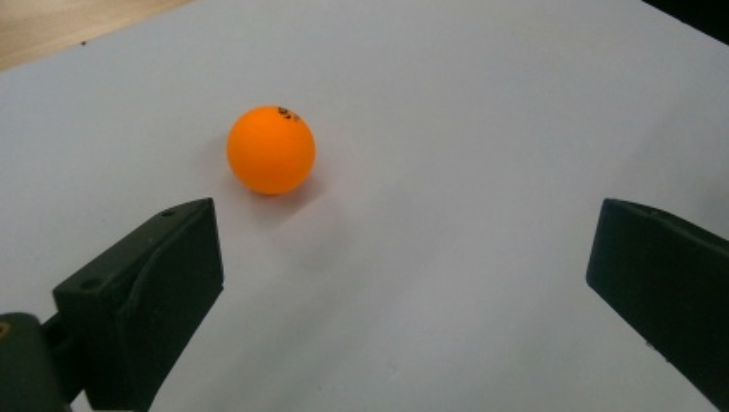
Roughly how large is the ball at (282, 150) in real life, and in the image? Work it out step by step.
Real size ≈ 3.9 cm
Opposite edges: (227, 150), (315, 150)
Apparent size = 315 - 227 = 88 px
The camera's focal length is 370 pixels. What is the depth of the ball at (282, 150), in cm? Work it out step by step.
Depth = focal length × real size / apparent size = 370 × 3.9 / 88 = 16.4 cm
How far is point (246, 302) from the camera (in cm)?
16.0
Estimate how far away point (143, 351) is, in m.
0.064
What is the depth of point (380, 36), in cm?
26.4
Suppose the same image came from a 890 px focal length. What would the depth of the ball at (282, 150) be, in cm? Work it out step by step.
Depth = focal length × real size / apparent size = 890 × 3.9 / 88 = 39.4 cm
